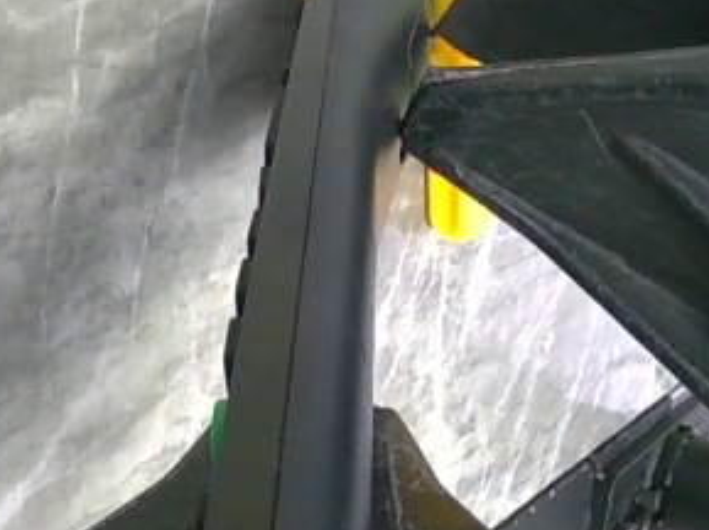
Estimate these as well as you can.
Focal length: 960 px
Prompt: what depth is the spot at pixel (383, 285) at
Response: 28.1 centimetres

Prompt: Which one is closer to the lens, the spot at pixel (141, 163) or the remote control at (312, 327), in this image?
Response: the remote control at (312, 327)

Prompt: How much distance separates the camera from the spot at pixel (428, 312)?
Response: 30.5 centimetres

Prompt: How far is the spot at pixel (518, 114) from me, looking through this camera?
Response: 15.4 centimetres

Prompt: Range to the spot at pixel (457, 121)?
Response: 15.7 centimetres

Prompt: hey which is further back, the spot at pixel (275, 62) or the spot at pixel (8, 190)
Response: the spot at pixel (275, 62)

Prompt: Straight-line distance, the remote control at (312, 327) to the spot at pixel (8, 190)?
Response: 9.3 centimetres

